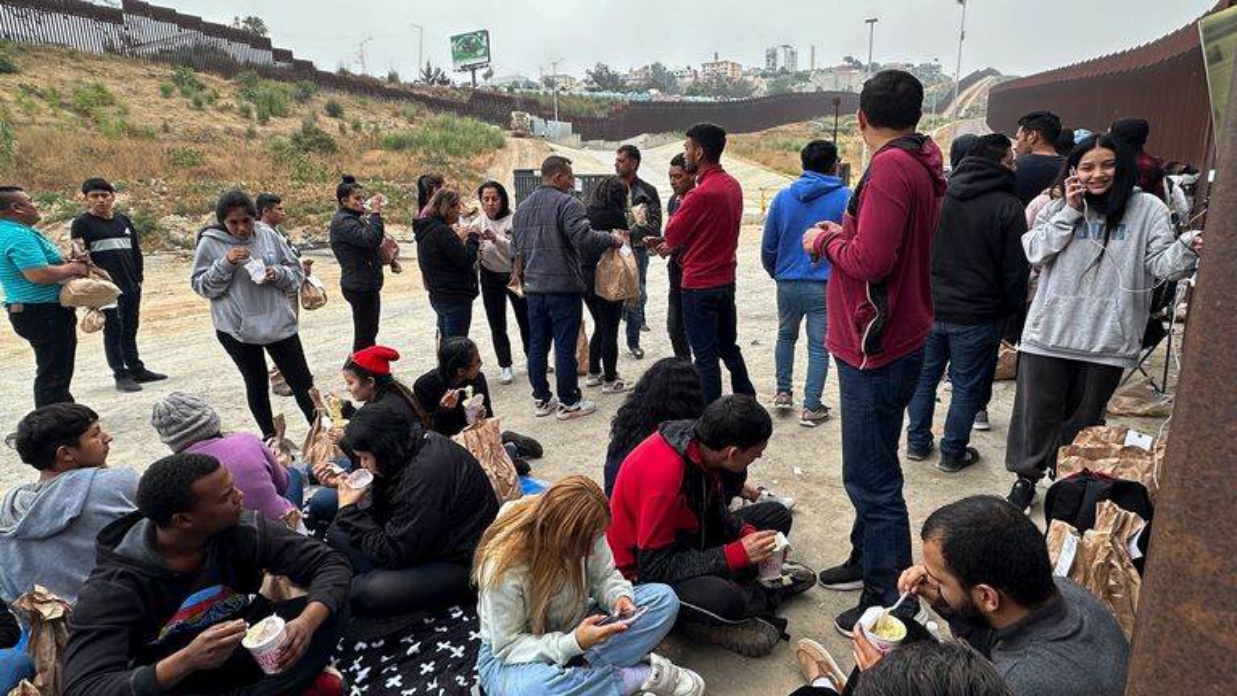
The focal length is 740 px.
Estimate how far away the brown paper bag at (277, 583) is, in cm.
296.9
